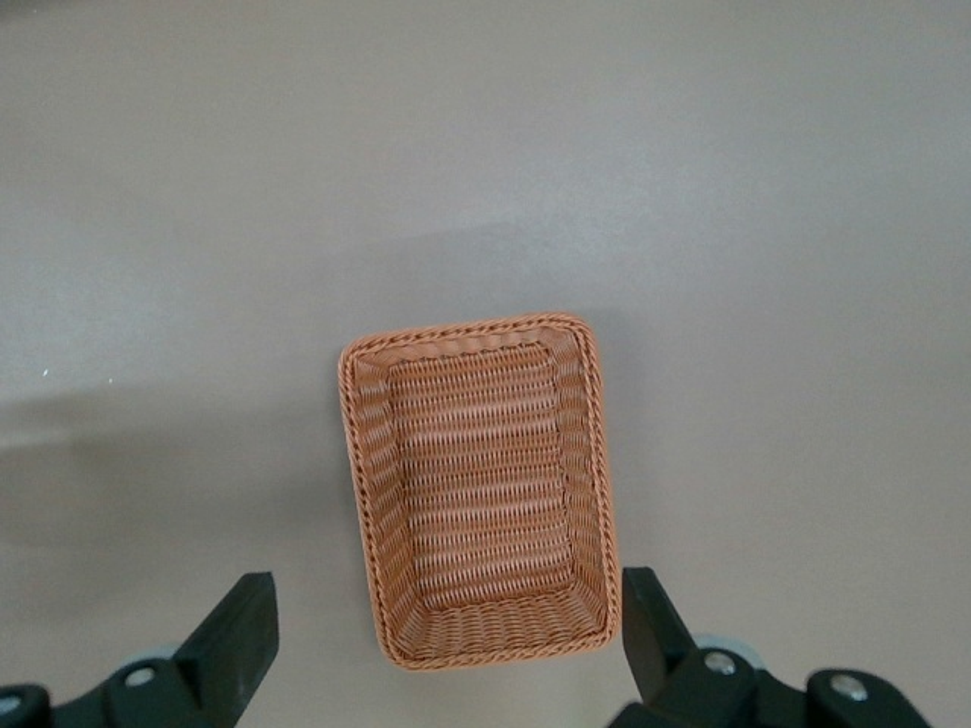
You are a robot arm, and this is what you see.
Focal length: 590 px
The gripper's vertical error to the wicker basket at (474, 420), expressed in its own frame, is 0.05 m down.
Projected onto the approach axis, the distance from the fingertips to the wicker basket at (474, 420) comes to 0.44 m.
